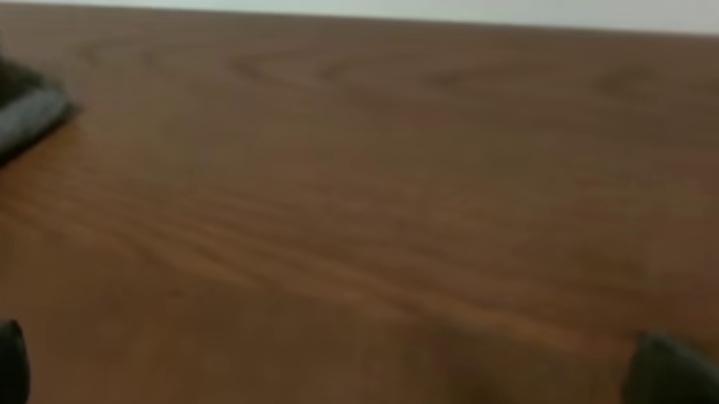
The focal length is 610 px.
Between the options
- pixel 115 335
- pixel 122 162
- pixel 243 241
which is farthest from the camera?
pixel 122 162

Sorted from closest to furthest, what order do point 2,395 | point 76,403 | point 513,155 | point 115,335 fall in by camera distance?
1. point 2,395
2. point 76,403
3. point 115,335
4. point 513,155

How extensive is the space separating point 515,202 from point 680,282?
10.5cm

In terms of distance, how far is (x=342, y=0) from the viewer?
622 mm

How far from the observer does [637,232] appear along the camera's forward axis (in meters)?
0.382

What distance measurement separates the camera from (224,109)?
0.523m

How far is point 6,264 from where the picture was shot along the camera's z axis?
1.379 feet

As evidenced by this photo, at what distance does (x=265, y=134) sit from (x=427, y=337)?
226mm

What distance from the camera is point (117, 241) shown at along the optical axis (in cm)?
42.4

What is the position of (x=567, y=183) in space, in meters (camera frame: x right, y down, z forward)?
(0.140, -0.013, 0.418)

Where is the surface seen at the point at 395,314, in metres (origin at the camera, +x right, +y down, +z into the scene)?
(0.020, 0.064, 0.359)

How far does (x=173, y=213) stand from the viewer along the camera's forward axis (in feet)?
1.438

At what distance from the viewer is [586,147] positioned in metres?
0.440

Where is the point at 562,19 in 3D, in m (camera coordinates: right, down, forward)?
(0.188, -0.169, 0.563)

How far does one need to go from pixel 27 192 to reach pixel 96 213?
77mm

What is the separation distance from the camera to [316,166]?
459 mm

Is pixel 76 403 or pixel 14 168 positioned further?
pixel 14 168

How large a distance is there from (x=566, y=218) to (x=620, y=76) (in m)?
0.169

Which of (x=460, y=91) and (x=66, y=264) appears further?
(x=460, y=91)

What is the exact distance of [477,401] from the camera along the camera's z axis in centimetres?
31.8

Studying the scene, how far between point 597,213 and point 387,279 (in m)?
0.141

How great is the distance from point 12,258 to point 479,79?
15.22 inches

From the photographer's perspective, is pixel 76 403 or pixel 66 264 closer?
pixel 76 403
